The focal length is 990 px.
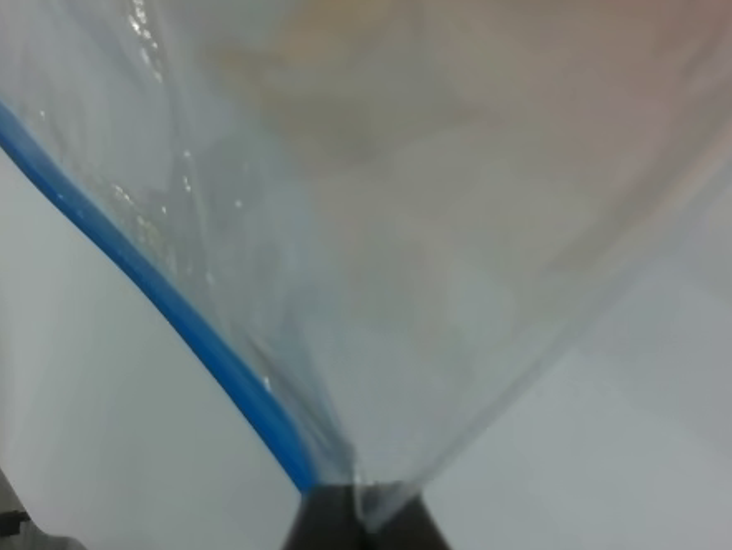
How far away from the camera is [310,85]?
0.29 metres

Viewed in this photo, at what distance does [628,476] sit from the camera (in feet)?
0.65

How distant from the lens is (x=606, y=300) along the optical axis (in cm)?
20.3

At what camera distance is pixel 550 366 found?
21.5 centimetres

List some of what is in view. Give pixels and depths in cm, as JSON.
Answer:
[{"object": "bag", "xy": [494, 214], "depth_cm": 23.4}]

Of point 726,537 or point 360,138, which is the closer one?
point 726,537

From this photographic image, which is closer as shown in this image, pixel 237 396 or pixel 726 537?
pixel 726 537

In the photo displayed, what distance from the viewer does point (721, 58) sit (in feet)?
0.61

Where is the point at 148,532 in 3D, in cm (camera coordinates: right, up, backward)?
(-7.8, -9.3, -35.5)

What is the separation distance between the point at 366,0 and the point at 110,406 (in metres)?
0.19

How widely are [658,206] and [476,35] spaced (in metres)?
0.07

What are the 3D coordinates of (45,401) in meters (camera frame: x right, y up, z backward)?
(-0.140, -0.055, -0.431)

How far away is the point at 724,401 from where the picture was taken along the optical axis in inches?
7.19

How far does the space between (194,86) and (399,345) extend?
0.13 meters

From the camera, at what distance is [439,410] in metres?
0.24

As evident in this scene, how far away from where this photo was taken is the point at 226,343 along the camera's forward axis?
319 millimetres

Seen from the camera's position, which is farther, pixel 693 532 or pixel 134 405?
pixel 134 405
